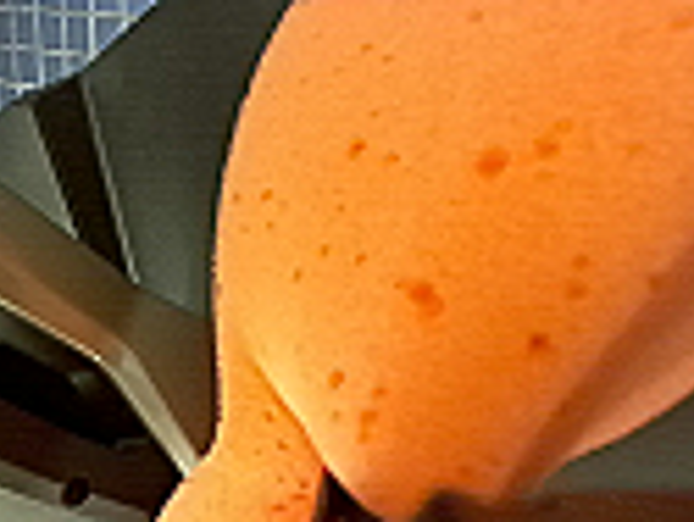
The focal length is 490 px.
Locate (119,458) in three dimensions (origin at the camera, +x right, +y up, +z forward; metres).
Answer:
(-0.082, -0.071, 0.166)

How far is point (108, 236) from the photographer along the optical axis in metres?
0.352

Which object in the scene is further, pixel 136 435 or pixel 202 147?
pixel 202 147

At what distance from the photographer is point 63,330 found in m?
0.148

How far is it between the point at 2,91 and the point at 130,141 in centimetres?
54.7

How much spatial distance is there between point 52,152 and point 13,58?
19.38 inches

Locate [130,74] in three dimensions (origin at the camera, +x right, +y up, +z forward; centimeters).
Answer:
(-16.1, 13.9, 34.5)

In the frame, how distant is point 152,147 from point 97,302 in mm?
217

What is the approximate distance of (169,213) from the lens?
341 mm

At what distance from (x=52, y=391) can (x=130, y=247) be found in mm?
207

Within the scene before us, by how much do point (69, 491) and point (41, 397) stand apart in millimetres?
37

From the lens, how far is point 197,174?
328 millimetres

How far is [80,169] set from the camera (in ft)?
1.147

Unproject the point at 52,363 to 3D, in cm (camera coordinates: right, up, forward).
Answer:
(-10.4, -3.6, 16.0)

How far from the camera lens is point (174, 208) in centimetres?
33.9

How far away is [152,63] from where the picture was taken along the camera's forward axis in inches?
13.19

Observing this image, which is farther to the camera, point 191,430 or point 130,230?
point 130,230

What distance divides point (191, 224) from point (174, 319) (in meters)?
0.169

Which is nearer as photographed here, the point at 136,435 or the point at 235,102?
the point at 136,435

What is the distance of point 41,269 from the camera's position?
14.2 centimetres

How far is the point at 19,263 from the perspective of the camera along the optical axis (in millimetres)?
136
